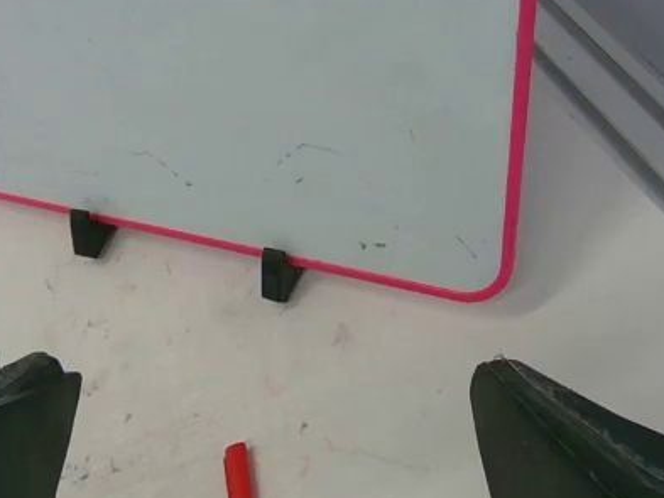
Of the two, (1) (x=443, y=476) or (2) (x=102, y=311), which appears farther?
(2) (x=102, y=311)

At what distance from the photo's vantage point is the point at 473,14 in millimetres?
299

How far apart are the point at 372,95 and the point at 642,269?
6.56 inches

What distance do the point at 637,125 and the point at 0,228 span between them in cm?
43.0

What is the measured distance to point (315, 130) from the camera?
36.0cm

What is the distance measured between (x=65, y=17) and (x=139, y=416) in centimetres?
22.5

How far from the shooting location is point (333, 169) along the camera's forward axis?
0.37 m

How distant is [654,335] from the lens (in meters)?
0.36

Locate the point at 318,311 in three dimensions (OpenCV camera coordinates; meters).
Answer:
(-0.008, 0.036, 0.416)

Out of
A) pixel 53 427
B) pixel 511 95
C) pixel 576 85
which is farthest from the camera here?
pixel 576 85

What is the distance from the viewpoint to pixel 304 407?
0.39 m

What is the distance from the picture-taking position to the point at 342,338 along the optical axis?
404 millimetres

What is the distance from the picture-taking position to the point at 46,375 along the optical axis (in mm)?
128

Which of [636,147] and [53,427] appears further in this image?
[636,147]

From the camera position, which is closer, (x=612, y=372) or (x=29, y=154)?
(x=612, y=372)

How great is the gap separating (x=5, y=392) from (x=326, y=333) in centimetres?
30.3

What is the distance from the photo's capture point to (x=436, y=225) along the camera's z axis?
35.9 centimetres

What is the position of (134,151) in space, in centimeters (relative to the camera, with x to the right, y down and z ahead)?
(-11.5, -5.7, 42.3)

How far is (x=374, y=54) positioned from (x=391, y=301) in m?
0.14

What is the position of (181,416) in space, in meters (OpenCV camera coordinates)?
(-0.084, 0.094, 0.403)

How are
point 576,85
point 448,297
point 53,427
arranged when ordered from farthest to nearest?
point 576,85 → point 448,297 → point 53,427

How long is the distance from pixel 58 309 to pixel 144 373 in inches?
3.42

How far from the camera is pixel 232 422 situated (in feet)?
1.29
